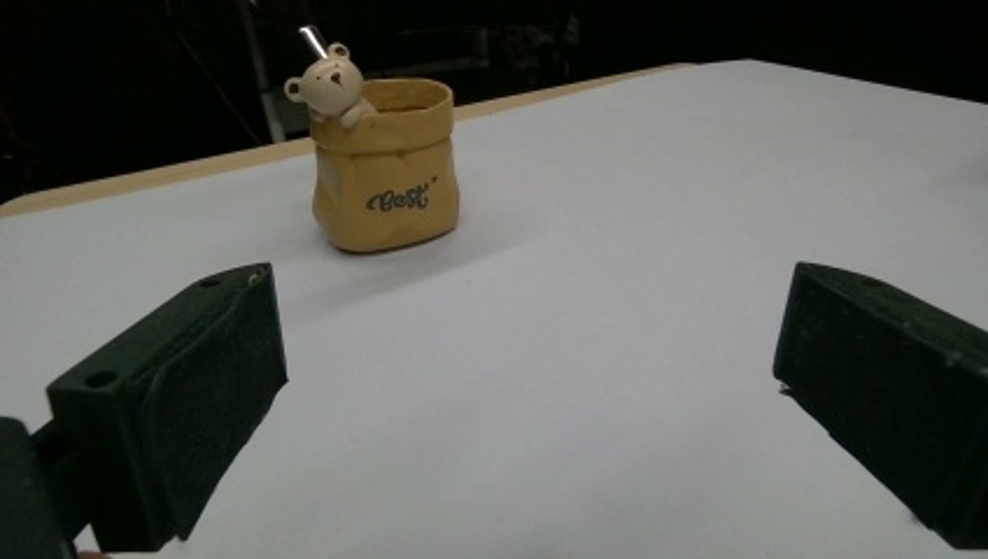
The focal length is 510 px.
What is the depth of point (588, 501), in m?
0.164
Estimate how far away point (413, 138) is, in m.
0.255
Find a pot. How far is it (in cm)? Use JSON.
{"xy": [385, 164], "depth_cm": 25.5}
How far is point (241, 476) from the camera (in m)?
0.172
